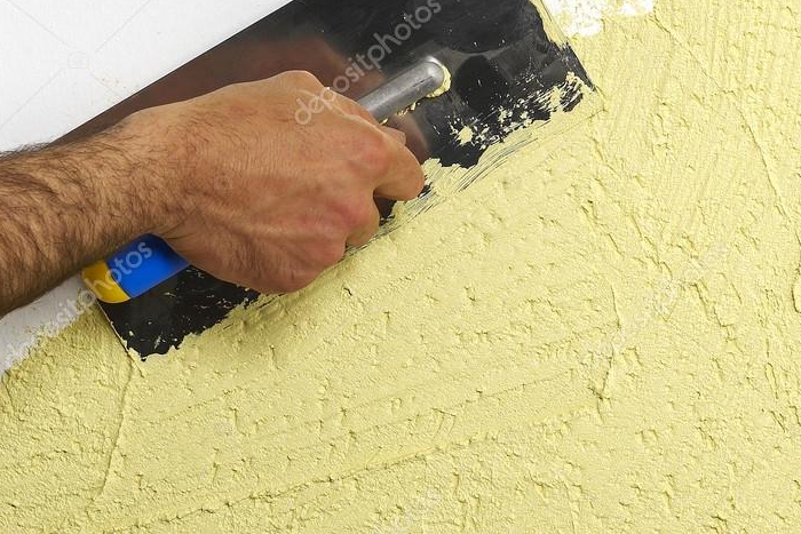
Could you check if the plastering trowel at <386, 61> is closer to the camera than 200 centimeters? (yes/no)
yes
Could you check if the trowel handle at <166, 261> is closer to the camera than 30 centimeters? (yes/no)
no
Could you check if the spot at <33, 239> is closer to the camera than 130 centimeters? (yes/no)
yes
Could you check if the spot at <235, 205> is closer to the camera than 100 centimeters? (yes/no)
yes
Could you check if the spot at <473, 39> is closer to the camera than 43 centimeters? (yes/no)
no
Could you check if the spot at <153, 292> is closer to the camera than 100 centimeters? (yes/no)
yes
